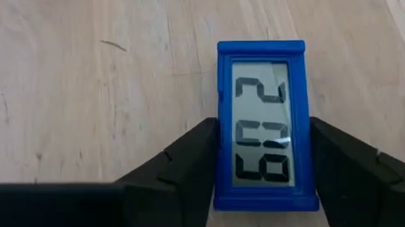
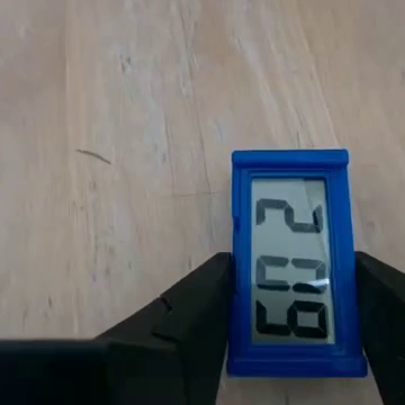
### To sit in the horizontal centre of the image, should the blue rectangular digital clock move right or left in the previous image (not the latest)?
left

